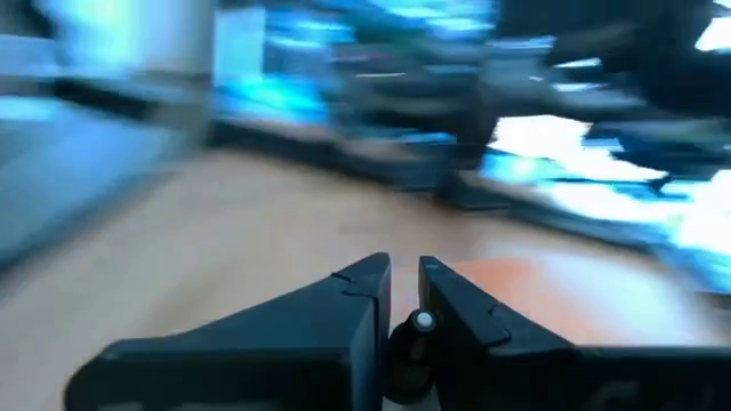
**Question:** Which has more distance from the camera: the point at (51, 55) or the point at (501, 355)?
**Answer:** The point at (51, 55).

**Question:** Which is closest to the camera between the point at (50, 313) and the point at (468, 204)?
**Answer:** The point at (50, 313).

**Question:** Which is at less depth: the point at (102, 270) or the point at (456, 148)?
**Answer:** The point at (102, 270).

